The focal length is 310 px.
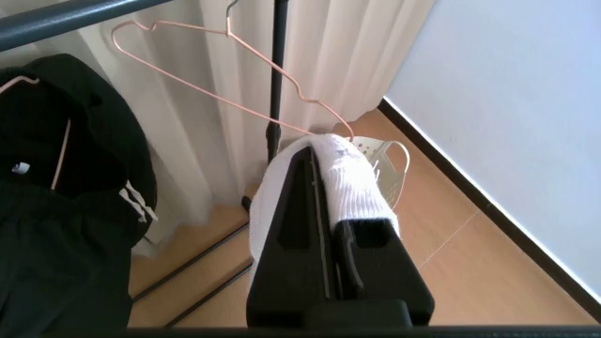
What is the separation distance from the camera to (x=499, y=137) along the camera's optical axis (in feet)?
4.324

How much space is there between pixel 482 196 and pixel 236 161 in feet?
4.057

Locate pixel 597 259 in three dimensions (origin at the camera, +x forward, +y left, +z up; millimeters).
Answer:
(1253, -1244, -375)

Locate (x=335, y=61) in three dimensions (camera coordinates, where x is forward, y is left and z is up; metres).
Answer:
(1.132, -0.145, 0.397)

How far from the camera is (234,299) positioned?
128.1 cm

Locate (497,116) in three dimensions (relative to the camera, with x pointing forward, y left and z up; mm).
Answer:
(1275, -842, 218)

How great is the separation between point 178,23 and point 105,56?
0.532ft

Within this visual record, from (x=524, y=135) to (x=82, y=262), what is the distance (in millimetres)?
1479

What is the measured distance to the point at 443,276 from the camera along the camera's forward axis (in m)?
1.403

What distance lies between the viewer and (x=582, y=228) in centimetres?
122.9

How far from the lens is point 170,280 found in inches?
51.05

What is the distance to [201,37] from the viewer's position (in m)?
0.691

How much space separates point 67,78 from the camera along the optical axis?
43.6cm

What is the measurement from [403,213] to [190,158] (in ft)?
3.469

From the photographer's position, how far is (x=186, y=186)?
3.679ft

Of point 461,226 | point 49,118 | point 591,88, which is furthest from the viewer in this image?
point 461,226

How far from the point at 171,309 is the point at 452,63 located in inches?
61.58

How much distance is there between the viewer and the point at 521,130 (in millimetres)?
1222

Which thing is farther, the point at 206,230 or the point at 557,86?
the point at 206,230

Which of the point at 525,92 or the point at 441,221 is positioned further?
the point at 441,221

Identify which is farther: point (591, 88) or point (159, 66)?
point (591, 88)

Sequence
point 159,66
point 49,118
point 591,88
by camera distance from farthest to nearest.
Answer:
point 591,88 > point 159,66 > point 49,118

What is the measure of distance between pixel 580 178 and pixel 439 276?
2.188ft
